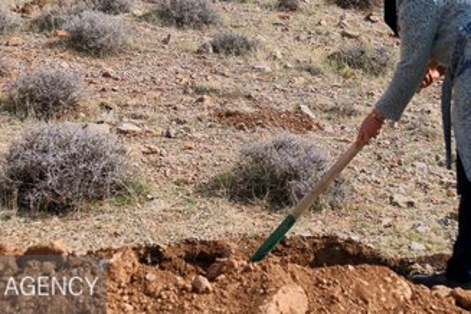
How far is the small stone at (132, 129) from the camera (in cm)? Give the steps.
Endpoints: (116, 128), (144, 128)
Actual size ≈ 21.8 cm
Size in pixels = 144 − 116 = 28 px
Focal length ≈ 680 px
Depth = focal length × actual size ÷ size in pixels = 680 × 21.8 ÷ 28 = 529.4 cm
